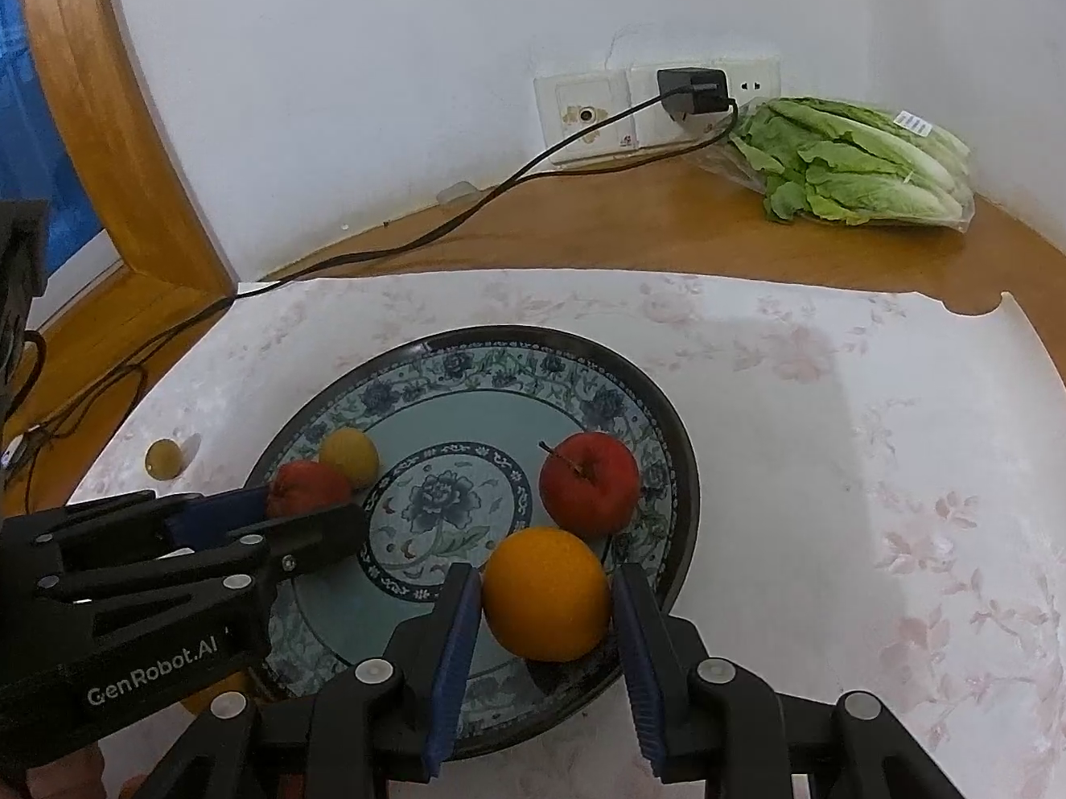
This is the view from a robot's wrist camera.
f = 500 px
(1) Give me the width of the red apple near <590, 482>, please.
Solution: 29 mm
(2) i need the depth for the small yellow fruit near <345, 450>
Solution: 176 mm
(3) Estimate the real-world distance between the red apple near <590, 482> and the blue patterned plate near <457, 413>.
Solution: 87 mm
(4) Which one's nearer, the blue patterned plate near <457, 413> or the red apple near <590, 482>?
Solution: the red apple
